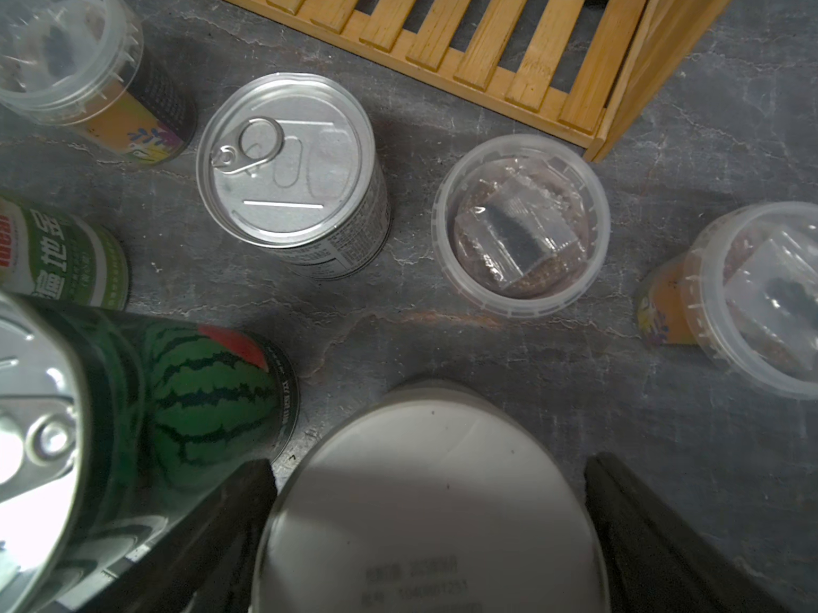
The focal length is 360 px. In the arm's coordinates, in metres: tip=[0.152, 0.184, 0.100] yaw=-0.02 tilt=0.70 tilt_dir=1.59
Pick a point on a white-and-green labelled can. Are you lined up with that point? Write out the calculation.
White-and-green labelled can: pixel (40, 269)
Spot straight below the gripper: (429, 487)
Error right in the picture ~ -0.176 m
Error up in the picture ~ 0.068 m
Picture right, in the arm's axes = (cos(yaw), sin(yaw)) = (cos(-0.02), sin(-0.02)) = (1.000, -0.020)
Picture up, in the arm's axes = (-sin(yaw), cos(yaw)) = (0.020, 1.000)
Move = error right * picture right + error up * picture up = -0.176 * (1.000, -0.020) + 0.068 * (0.020, 1.000) = (-0.175, 0.072) m
New position = tip + move = (0.152, 0.184) + (-0.175, 0.072) = (-0.023, 0.256) m
Distance to move = sqrt((-0.175)**2 + 0.072**2) = 0.189 m
Lined up (within 0.02 m)? 0.189 >= 0.02, so no
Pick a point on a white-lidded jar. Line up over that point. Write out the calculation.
White-lidded jar: pixel (790, 287)
Spot straight below the gripper: (429, 487)
Error right in the picture ~ 0.138 m
Error up in the picture ~ 0.060 m
Picture right, in the arm's axes = (cos(yaw), sin(yaw)) = (cos(-0.02), sin(-0.02)) = (1.000, -0.020)
Picture up, in the arm's axes = (-sin(yaw), cos(yaw)) = (0.020, 1.000)
Move = error right * picture right + error up * picture up = 0.138 * (1.000, -0.020) + 0.060 * (0.020, 1.000) = (0.139, 0.057) m
New position = tip + move = (0.152, 0.184) + (0.139, 0.057) = (0.291, 0.241) m
Distance to move = sqrt(0.139**2 + 0.057**2) = 0.150 m
Lined up already (within 0.02 m)? 0.150 >= 0.02, so no
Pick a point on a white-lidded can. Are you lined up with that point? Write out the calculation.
White-lidded can: pixel (292, 183)
Spot straight below the gripper: (429, 487)
Error right in the picture ~ -0.061 m
Error up in the picture ~ 0.102 m
Picture right, in the arm's axes = (cos(yaw), sin(yaw)) = (cos(-0.02), sin(-0.02)) = (1.000, -0.020)
Picture up, in the arm's axes = (-sin(yaw), cos(yaw)) = (0.020, 1.000)
Move = error right * picture right + error up * picture up = -0.061 * (1.000, -0.020) + 0.102 * (0.020, 1.000) = (-0.059, 0.103) m
New position = tip + move = (0.152, 0.184) + (-0.059, 0.103) = (0.093, 0.287) m
Distance to move = sqrt((-0.059)**2 + 0.103**2) = 0.119 m
Lined up (within 0.02 m)? 0.119 >= 0.02, so no
